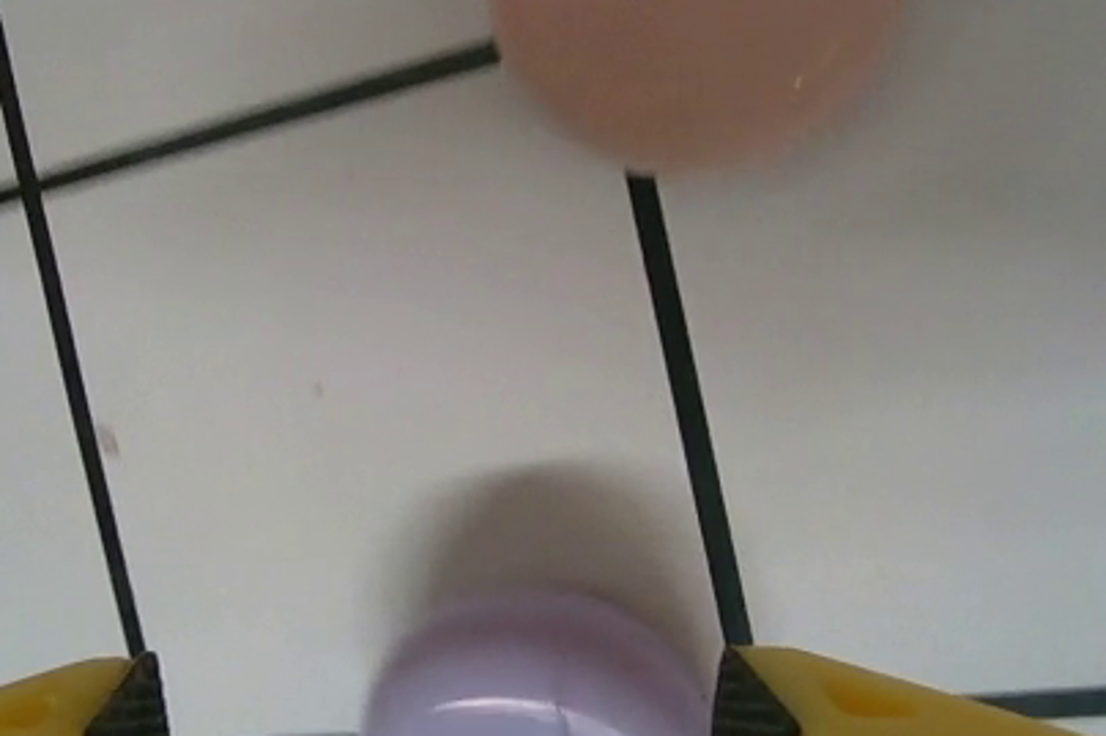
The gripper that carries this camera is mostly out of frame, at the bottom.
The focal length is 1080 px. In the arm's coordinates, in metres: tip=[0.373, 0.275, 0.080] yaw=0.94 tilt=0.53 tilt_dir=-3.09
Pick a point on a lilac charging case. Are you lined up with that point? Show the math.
Lilac charging case: pixel (537, 731)
Where the gripper would land: (596, 521)
Offset right in the picture ≈ -0.005 m
Offset up in the picture ≈ -0.025 m
Picture right, in the arm's axes = (cos(yaw), sin(yaw)) = (cos(0.94), sin(0.94)) = (0.590, 0.808)
Picture up, in the arm's axes = (-sin(yaw), cos(yaw)) = (-0.808, 0.590)
Move = offset right * picture right + offset up * picture up = -0.005 * (0.590, 0.808) + (-0.025) * (-0.808, 0.590) = (0.017, -0.019) m
Goal = tip + move = (0.373, 0.275) + (0.017, -0.019) = (0.390, 0.256) m
Length of the move = sqrt(0.017^2 + (-0.019)^2) = 0.025 m
Lined up (within 0.02 m)? 0.025 >= 0.02, so no
